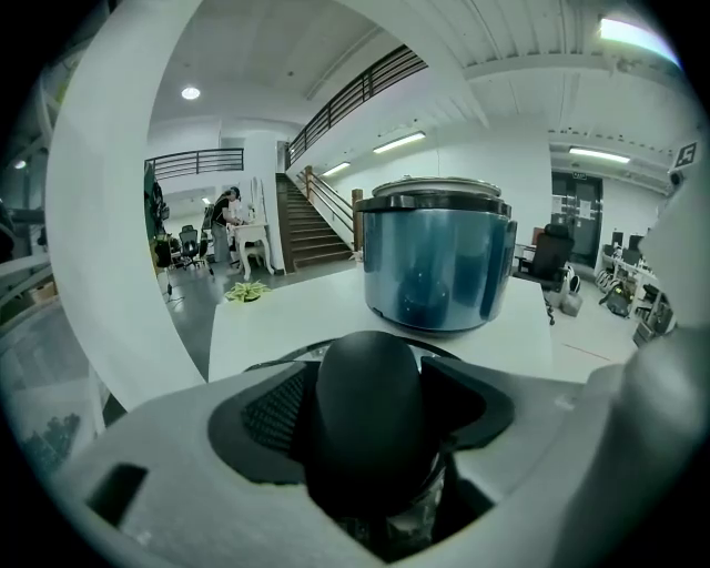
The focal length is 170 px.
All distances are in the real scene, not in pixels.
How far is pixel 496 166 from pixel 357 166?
3478mm

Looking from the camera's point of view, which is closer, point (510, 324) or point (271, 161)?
point (510, 324)

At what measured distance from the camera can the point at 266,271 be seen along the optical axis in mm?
2487

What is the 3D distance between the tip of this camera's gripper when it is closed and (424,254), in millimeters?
132

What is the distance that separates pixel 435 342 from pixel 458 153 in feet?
11.80

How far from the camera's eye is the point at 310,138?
12.209 feet

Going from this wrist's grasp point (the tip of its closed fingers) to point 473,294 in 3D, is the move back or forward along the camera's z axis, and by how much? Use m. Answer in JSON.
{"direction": "forward", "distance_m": 0.071}

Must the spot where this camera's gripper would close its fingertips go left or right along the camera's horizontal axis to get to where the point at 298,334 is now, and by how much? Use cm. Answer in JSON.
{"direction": "left", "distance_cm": 10.6}

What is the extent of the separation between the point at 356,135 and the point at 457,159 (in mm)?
2109

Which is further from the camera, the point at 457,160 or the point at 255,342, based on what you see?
the point at 457,160

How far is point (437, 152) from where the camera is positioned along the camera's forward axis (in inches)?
102.42

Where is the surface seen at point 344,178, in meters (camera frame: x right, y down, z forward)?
(-0.491, -3.216, 4.715)

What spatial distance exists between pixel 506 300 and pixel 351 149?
4616 millimetres

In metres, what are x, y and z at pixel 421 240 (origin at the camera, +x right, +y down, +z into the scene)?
(0.070, -0.047, 0.183)

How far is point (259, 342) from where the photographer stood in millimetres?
230

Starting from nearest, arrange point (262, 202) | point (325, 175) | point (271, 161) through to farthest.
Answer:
point (271, 161), point (262, 202), point (325, 175)

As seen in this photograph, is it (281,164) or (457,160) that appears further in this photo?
(281,164)

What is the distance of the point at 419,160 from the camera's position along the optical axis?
2.92 meters

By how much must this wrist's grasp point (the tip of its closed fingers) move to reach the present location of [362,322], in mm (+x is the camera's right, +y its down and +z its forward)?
(-5, 18, 174)

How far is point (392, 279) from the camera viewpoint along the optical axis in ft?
0.73

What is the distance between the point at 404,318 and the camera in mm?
227

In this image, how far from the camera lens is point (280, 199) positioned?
6.590 feet

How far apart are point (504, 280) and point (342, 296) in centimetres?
31.0

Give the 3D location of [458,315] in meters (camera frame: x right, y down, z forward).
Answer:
(0.125, 0.044, 0.193)

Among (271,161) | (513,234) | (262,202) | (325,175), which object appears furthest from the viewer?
(325,175)

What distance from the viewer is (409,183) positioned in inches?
7.20

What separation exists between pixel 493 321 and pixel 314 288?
0.41 metres
